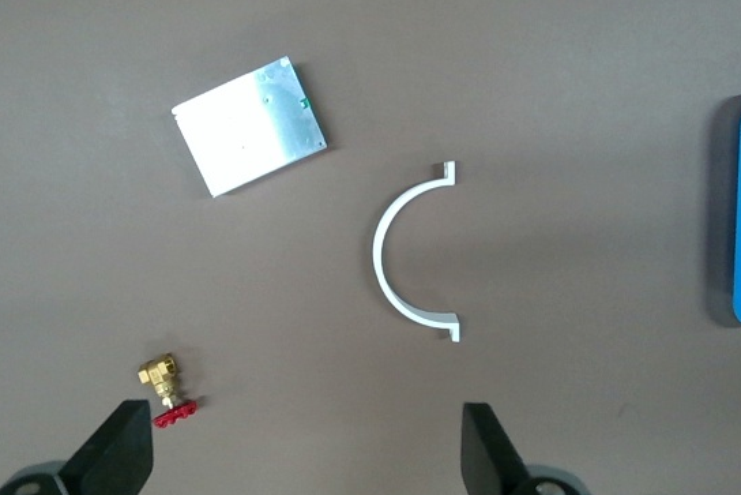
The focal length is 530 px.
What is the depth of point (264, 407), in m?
0.625
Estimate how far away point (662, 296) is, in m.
0.608
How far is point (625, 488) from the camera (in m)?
0.647
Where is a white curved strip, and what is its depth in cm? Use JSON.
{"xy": [439, 321], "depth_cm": 58.8}
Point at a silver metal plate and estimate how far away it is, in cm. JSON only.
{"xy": [251, 124], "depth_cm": 53.6}
